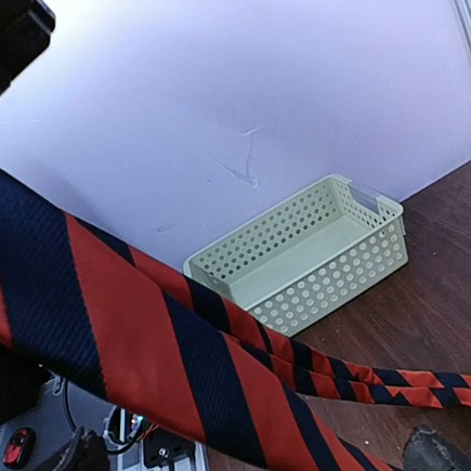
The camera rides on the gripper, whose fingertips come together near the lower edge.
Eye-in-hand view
need to line the fingers up with the fabric located at x=67, y=295, which way, left or right? Return JSON. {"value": "left"}
I'd like the distance from the camera to the fabric located at x=67, y=295. In inches, please. Return JSON. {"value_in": 3.0}
